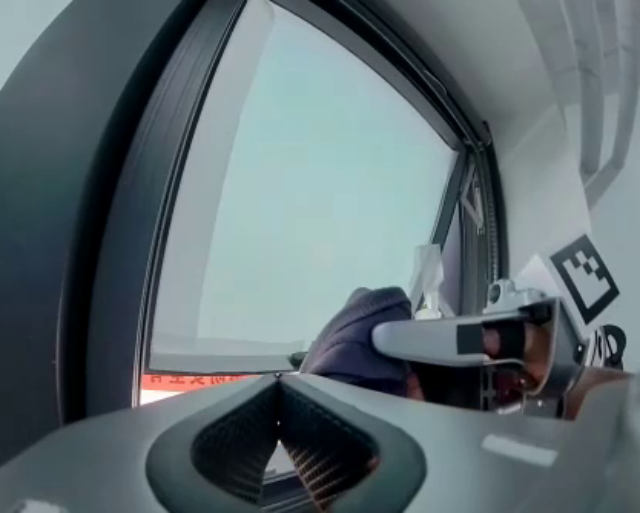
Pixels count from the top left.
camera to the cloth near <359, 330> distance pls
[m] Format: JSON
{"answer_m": 0.17}
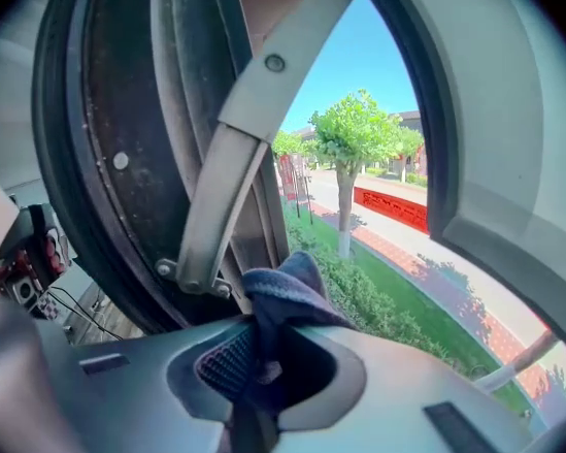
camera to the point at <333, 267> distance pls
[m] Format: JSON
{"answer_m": 3.47}
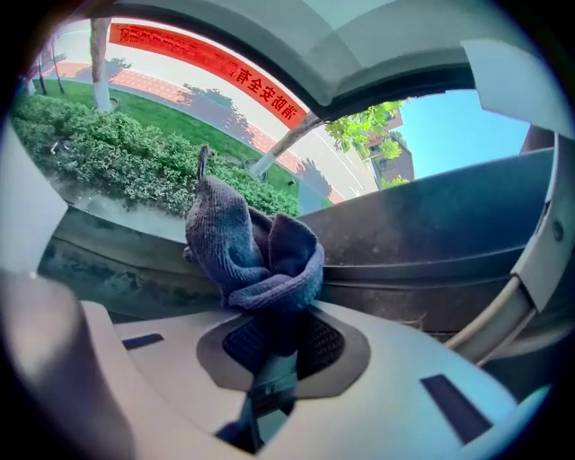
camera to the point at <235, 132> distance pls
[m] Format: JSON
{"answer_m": 2.99}
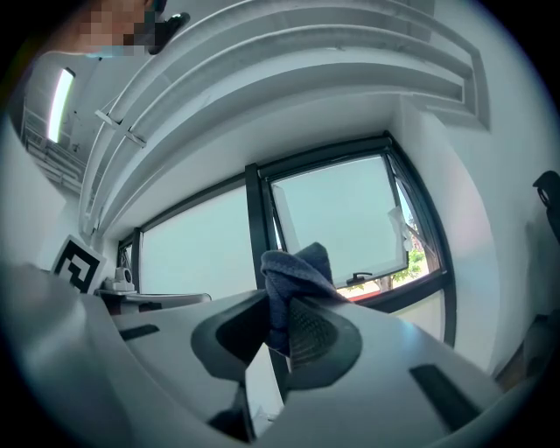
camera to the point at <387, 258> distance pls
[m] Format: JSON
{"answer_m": 0.73}
